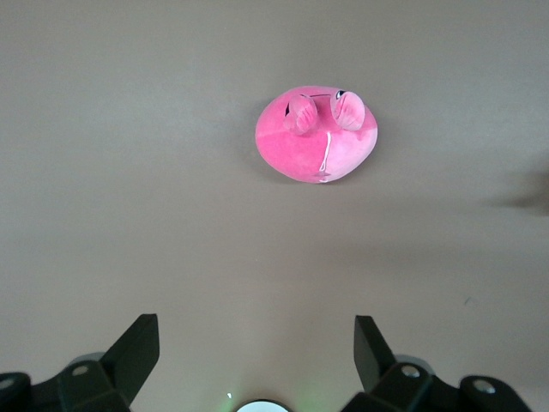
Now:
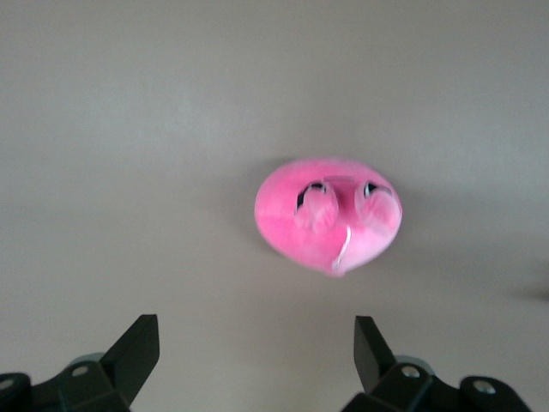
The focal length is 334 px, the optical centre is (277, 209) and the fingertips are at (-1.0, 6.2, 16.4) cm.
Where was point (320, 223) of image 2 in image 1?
[301, 119]
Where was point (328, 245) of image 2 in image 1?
[314, 151]
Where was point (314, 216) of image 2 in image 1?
[297, 116]
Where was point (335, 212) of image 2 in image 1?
[314, 112]
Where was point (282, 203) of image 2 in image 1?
[275, 121]
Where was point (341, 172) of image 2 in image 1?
[321, 91]
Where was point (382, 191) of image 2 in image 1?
[349, 92]
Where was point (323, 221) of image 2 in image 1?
[304, 117]
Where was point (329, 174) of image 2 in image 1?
[311, 94]
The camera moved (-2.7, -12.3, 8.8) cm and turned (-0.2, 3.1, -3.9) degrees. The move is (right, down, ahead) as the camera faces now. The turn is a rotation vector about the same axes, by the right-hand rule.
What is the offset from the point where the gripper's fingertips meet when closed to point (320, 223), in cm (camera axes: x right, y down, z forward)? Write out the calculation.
Match in image 1: (301, 119)
Lens distortion: small
Without the rotation = (301, 119) rotated by (0.2, -3.1, 3.9) degrees = (289, 119)
Disparity in y = 119 − 223 = -104 px
Pixels from centre = 119 − 209 = -90 px
Depth = (focal length × move down − pixels from centre × move ahead) ÷ disparity = (334 × (-12.3) − (-90) × 8.8) ÷ (-104) = (-4108.2 − (-792)) ÷ (-104) = -3316.2 ÷ (-104) = 31.9 cm
Right of the camera = (x − centre x) × depth ÷ focal length = (320 − 277) × 31.9 ÷ 334 = 4.1 cm
Down from the camera = (y − centre y) × depth ÷ focal length = (223 − 209) × 31.9 ÷ 334 = 1.3 cm
From the fingertips = (right, down, depth) − fingertips = (4.1, 1.3, 31.9) − (-1.0, 6.2, 16.4) = (5.1, -4.9, 15.5) cm
If I closed now, would that point be between the fingertips? no
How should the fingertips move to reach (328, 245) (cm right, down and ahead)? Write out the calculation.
Match in image 1: (314, 151)
Lens distortion: small
Without the rotation = (314, 151) rotated by (0.2, -3.1, 3.9) degrees = (300, 152)
Disparity in y = 152 − 245 = -93 px
Pixels from centre = 152 − 209 = -57 px
Depth = (focal length × move down − pixels from centre × move ahead) ÷ disparity = (334 × (-12.3) − (-57) × 8.8) ÷ (-93) = (-4108.2 − (-501.6)) ÷ (-93) = -3606.6 ÷ (-93) = 38.8 cm
Right of the camera = (x − centre x) × depth ÷ focal length = (328 − 277) × 38.8 ÷ 334 = 5.9 cm
Down from the camera = (y − centre y) × depth ÷ focal length = (245 − 209) × 38.8 ÷ 334 = 4.2 cm
From the fingertips = (right, down, depth) − fingertips = (5.9, 4.2, 38.8) − (-1.0, 6.2, 16.4) = (6.9, -2.0, 22.4) cm
If I closed now, would that point be between the fingertips? no
